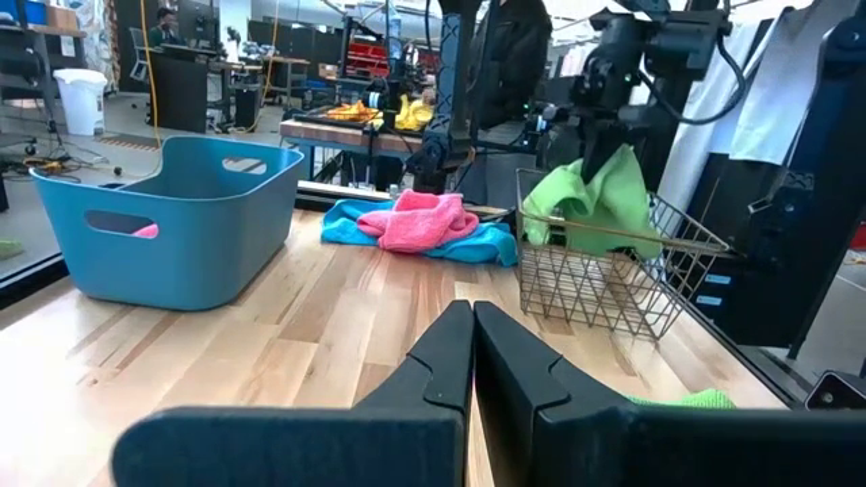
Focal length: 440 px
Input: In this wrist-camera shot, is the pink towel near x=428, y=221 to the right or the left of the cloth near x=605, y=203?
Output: left
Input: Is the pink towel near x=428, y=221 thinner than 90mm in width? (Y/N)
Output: N
